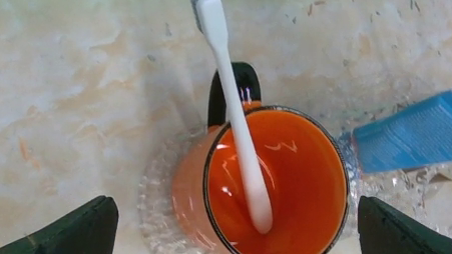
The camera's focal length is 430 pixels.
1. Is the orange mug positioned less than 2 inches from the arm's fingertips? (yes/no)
no
